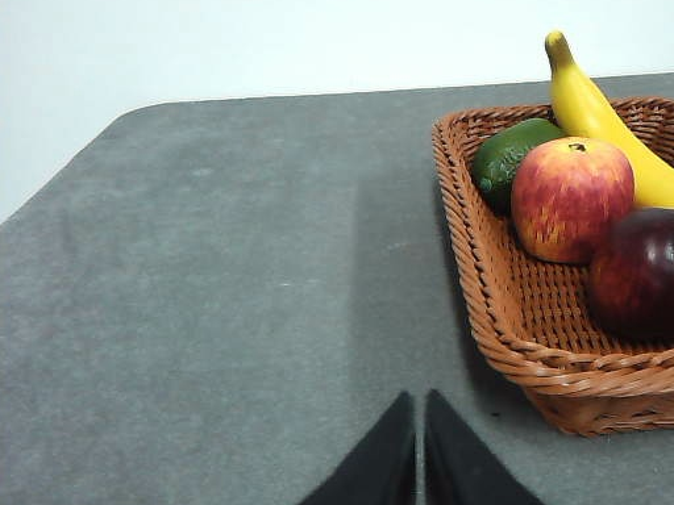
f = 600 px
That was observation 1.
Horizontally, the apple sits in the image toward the right.
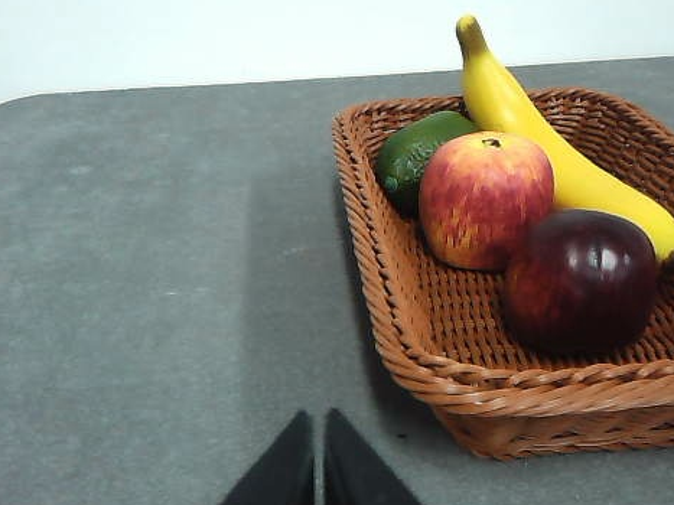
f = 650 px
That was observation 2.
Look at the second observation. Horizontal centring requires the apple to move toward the left.
